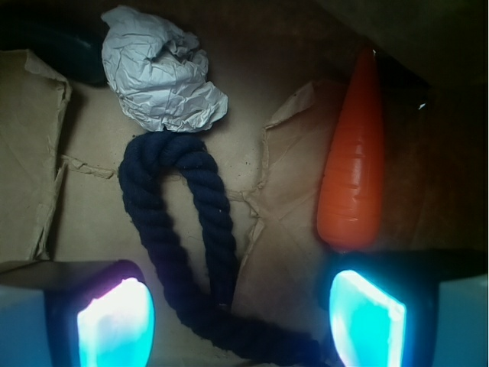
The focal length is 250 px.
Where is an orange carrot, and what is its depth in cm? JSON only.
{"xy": [353, 165], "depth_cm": 12.1}
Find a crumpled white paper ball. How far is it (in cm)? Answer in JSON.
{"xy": [160, 73], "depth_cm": 9.2}
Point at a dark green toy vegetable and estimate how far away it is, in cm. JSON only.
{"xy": [56, 46], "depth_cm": 11.0}
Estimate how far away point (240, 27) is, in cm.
12.4
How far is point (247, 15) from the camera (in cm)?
12.1
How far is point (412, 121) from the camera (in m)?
0.136
